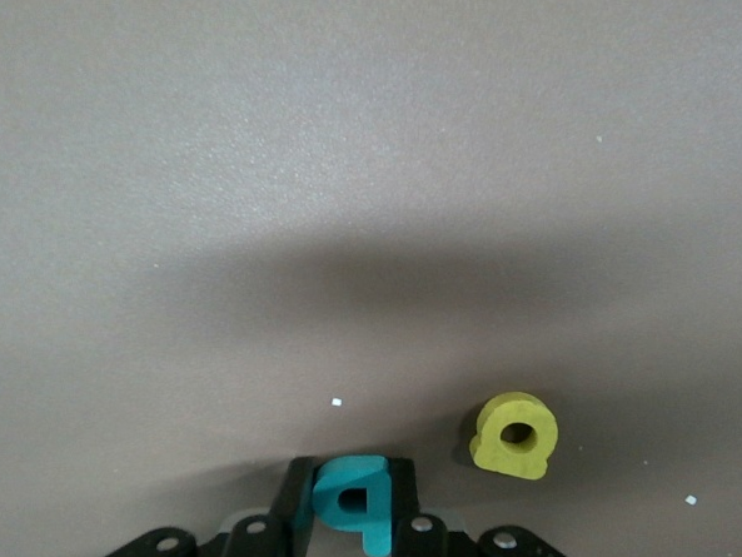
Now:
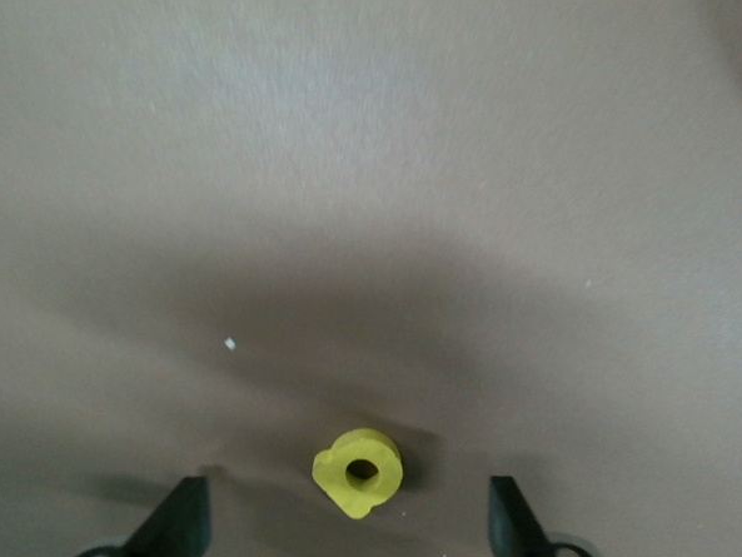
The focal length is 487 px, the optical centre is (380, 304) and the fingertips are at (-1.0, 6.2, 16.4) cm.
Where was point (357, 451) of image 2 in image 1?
[500, 419]
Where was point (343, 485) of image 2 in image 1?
[507, 456]
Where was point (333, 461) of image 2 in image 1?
[485, 441]
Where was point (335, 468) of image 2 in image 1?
[491, 446]
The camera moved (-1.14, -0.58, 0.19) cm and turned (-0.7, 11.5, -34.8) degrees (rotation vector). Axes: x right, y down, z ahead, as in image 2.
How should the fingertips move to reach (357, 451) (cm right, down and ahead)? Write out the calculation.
Same point in image 1: (500, 419)
Lens distortion: small
Without the rotation = (500, 419) rotated by (0.7, -11.5, 34.8) degrees = (322, 430)
Disparity in x = 322 − 357 = -35 px
Pixels from centre = 322 − 380 = -58 px
Depth = (focal length × move right − pixels from centre × move ahead) / disparity = (487 × (-1.14) − (-58) × 0.19) / (-35) = (-555.18 − (-11.02)) / (-35) = -544.16 / (-35) = 15.5 cm
Right of the camera = (x − centre x) × depth / focal length = (357 − 380) × 15.5 / 487 = -0.7 cm
Down from the camera = (y − centre y) × depth / focal length = (451 − 304) × 15.5 / 487 = 4.7 cm
From the fingertips = (right, down, depth) − fingertips = (-0.7, 4.7, 15.5) − (-1.0, 6.2, 16.4) = (0.3, -1.5, -0.9) cm
Between the fingers? maybe
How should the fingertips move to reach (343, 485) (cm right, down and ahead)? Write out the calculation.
Same point in image 1: (507, 456)
Lens distortion: small
Without the rotation = (507, 456) rotated by (0.7, -11.5, 34.8) degrees = (307, 464)
Disparity in x = 307 − 343 = -36 px
Pixels from centre = 307 − 380 = -73 px
Depth = (focal length × move right − pixels from centre × move ahead) / disparity = (487 × (-1.14) − (-73) × 0.19) / (-36) = (-555.18 − (-13.87)) / (-36) = -541.31 / (-36) = 15.0 cm
Right of the camera = (x − centre x) × depth / focal length = (343 − 380) × 15.0 / 487 = -1.1 cm
Down from the camera = (y − centre y) × depth / focal length = (485 − 304) × 15.0 / 487 = 5.6 cm
From the fingertips = (right, down, depth) − fingertips = (-1.1, 5.6, 15.0) − (-1.0, 6.2, 16.4) = (-0.1, -0.6, -1.4) cm
Between the fingers? yes
